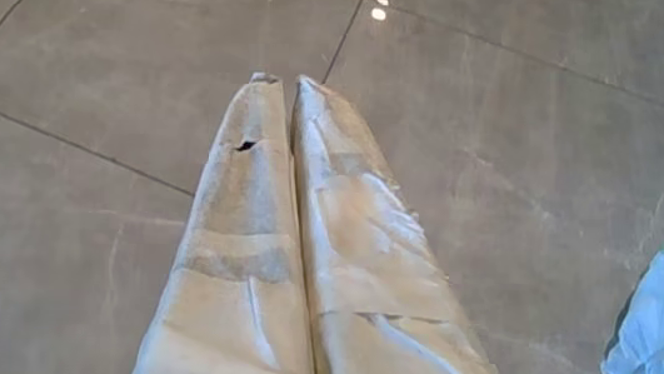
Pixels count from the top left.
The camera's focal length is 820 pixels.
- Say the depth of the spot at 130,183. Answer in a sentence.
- It's about 36.9 inches away.
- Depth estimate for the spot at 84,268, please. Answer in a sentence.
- I'd say 34.1 inches.
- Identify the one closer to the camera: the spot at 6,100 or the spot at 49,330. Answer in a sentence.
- The spot at 49,330 is nearer the lens.
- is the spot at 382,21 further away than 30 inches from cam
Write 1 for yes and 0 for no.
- 1
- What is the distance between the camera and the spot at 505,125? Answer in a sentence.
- That's 43.8 inches.
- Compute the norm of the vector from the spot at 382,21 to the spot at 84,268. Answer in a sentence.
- The distance is about 22.1 inches.
